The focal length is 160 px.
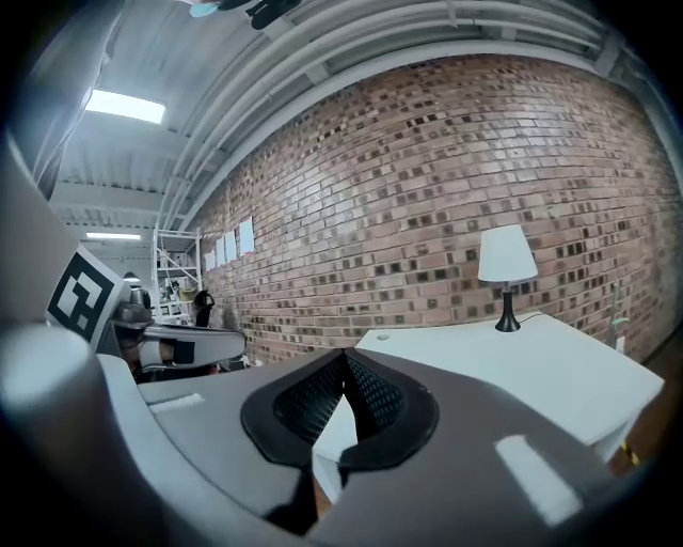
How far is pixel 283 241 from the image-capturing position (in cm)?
100.7

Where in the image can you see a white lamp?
(504, 256)

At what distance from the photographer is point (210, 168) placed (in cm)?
150.9

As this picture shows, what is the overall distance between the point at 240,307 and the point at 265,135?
5.274 feet

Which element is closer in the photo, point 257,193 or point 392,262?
point 392,262

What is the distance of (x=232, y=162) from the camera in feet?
4.667

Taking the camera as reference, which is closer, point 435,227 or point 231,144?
point 435,227

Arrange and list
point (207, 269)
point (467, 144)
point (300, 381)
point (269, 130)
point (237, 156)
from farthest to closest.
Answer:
point (207, 269)
point (237, 156)
point (269, 130)
point (467, 144)
point (300, 381)

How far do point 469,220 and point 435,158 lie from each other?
32.3cm

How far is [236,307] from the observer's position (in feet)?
4.348

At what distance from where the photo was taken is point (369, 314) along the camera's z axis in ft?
2.494

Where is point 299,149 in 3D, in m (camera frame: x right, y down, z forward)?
(-0.314, -0.850, 0.951)

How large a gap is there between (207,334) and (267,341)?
1.224 m

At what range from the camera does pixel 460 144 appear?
1.751 feet

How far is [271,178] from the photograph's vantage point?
3.526 feet

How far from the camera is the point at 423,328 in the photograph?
64.0 cm

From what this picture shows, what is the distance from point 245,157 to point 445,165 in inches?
68.45

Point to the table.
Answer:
(544, 363)

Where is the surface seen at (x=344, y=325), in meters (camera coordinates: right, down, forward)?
(0.000, 0.291, 0.823)
